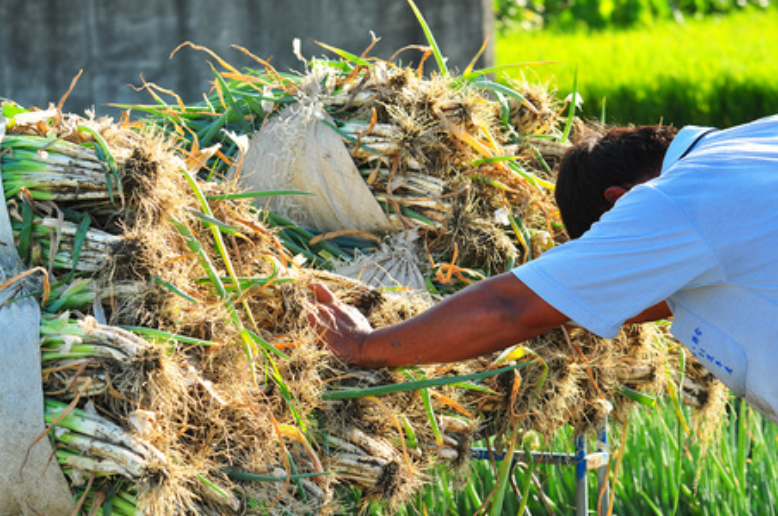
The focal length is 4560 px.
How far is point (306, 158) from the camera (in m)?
8.845
